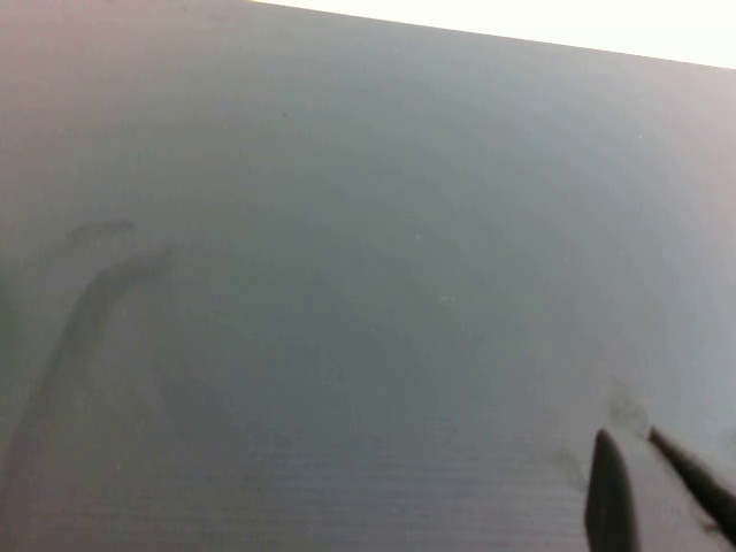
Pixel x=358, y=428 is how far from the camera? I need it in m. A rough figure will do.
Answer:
Approx. 0.24 meters.
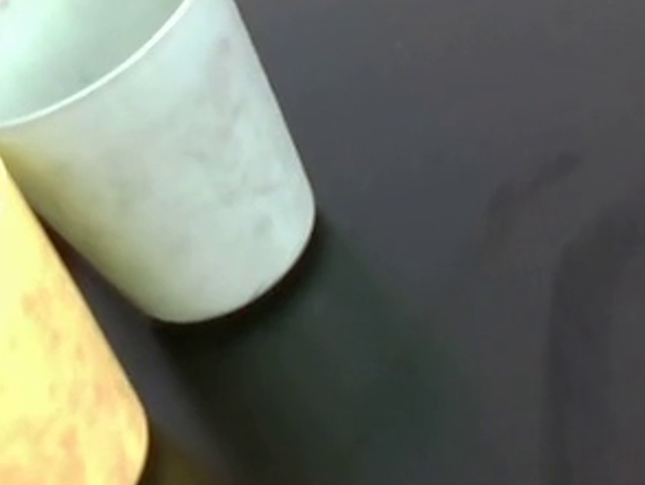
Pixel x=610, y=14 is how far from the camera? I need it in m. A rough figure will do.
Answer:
Approx. 0.38 meters.
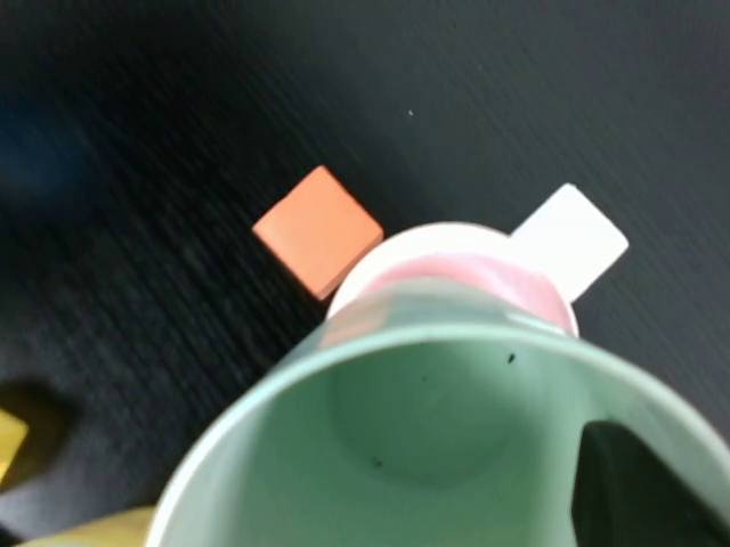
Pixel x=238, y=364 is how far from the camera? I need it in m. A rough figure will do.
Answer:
Approx. 0.31 meters.
